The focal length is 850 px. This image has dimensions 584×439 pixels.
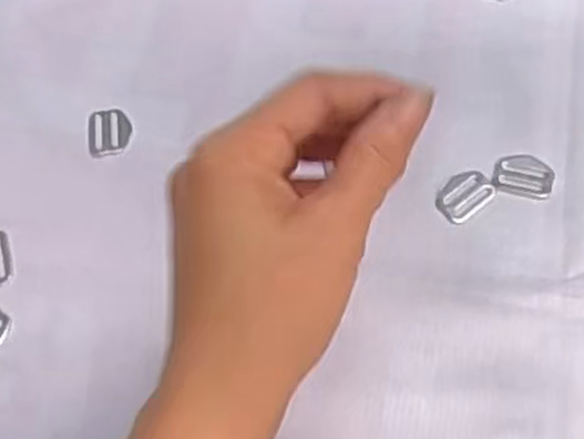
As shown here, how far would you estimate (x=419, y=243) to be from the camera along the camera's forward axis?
45.3cm

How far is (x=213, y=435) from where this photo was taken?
238 millimetres

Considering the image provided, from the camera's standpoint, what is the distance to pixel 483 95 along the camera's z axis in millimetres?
492

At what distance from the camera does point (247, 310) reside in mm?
245

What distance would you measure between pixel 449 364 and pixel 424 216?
0.085 m

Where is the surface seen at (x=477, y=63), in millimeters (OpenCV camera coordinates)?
(112, -94, 503)

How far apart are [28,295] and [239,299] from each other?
247mm

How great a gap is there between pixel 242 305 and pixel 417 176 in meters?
0.245

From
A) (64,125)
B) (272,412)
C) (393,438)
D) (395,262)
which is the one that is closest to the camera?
(272,412)

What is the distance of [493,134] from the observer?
1.568 feet

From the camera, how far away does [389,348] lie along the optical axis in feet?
1.393

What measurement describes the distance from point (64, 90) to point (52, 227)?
0.305ft

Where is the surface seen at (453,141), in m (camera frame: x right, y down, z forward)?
(0.093, -0.045, 0.479)

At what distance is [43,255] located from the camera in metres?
0.467

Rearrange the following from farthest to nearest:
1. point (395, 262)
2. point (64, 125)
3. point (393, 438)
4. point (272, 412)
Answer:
point (64, 125) > point (395, 262) > point (393, 438) > point (272, 412)

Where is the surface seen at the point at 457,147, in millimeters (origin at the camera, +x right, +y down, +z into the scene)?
(94, -41, 477)

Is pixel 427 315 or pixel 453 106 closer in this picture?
pixel 427 315

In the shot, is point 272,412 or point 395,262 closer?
point 272,412

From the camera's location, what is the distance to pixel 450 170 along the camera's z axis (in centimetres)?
47.0

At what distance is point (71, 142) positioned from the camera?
495 millimetres

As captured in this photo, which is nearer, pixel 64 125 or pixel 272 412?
pixel 272 412

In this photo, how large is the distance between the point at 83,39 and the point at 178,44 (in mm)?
58
